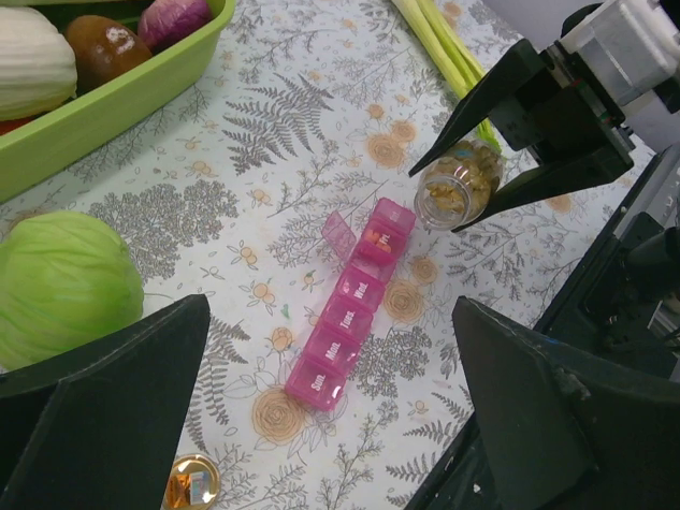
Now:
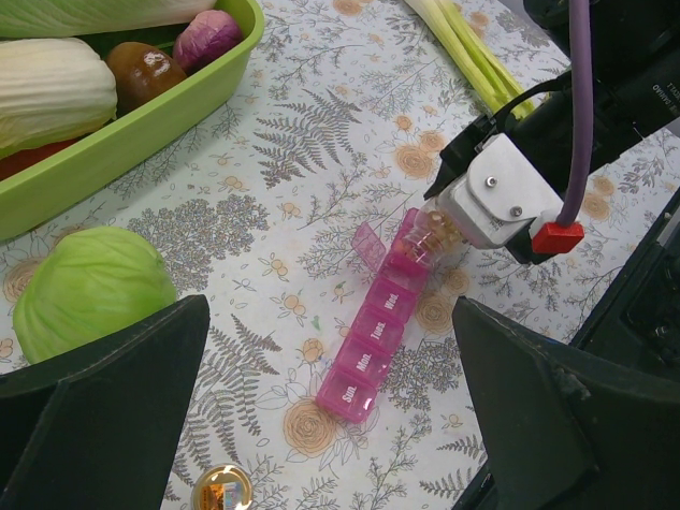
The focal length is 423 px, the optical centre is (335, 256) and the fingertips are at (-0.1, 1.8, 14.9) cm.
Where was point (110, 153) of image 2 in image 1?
[69, 133]
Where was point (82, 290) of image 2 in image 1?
[40, 278]
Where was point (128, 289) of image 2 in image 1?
[90, 277]
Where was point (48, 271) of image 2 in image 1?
[3, 257]
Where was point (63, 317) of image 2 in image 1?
[20, 306]
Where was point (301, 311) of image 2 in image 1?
[270, 300]
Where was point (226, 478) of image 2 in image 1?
[193, 468]
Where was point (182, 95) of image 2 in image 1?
[148, 74]
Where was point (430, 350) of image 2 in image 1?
[398, 338]
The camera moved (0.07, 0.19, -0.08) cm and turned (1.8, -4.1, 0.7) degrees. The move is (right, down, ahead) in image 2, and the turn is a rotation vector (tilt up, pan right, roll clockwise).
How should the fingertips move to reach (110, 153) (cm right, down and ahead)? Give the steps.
In image 1: (69, 133)
Lens distortion: small
Without the rotation = (69, 133) rotated by (-1.8, 4.1, -0.7) degrees = (110, 155)
Shift in y = 155 - 153 = 2 px, too small to triangulate
Estimated depth ~ 32.2 cm
Right of the camera ~ -17.4 cm
Down from the camera ~ -8.0 cm
From the fingertips = (right, down, depth) - fingertips = (-17.4, -8.0, 32.2) - (-0.1, 1.8, 14.9) = (-17.3, -9.8, 17.3) cm
Would the fingertips close on that exact spot? no
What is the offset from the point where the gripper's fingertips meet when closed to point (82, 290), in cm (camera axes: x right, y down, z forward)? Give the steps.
In image 1: (40, 278)
Lens distortion: small
Without the rotation = (40, 278) rotated by (-1.8, 4.1, -0.7) degrees = (83, 293)
Shift in y = 293 - 290 = 3 px, too small to triangulate
Estimated depth ~ 23.3 cm
Right of the camera ~ -14.1 cm
Down from the camera ~ 1.9 cm
From the fingertips = (right, down, depth) - fingertips = (-14.1, 1.9, 23.3) - (-0.1, 1.8, 14.9) = (-14.0, 0.1, 8.4) cm
Would the fingertips close on that exact spot? no
